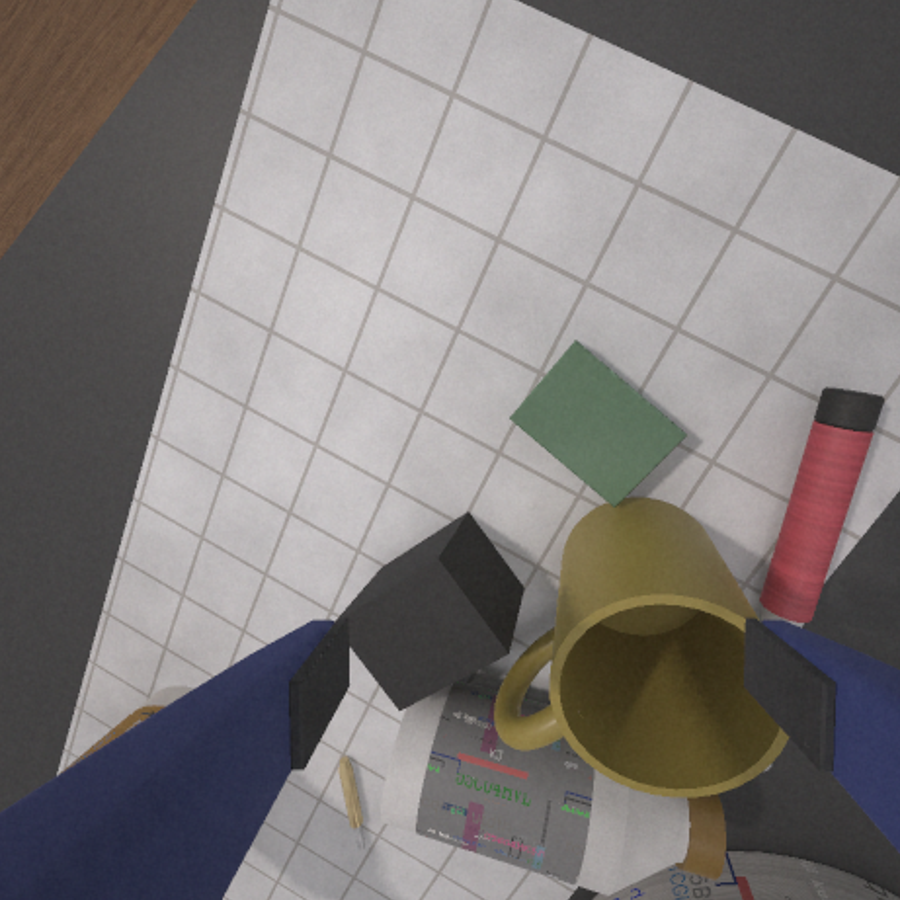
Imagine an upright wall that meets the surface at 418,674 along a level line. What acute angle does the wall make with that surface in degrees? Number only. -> 90
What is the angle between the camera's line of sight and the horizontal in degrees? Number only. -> 69
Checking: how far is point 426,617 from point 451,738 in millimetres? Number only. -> 56
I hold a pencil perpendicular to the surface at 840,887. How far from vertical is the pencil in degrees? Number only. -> 81
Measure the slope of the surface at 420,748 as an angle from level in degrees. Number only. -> 47
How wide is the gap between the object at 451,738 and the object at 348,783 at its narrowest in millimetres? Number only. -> 49
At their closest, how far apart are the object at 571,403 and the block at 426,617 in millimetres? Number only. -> 49
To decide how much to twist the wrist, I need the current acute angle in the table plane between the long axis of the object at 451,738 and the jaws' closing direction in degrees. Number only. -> 9
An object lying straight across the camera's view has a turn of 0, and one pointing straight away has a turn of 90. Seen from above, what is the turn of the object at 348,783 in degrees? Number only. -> 82
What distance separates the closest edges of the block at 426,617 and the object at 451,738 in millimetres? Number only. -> 4
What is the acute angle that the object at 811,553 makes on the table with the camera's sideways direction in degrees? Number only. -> 84
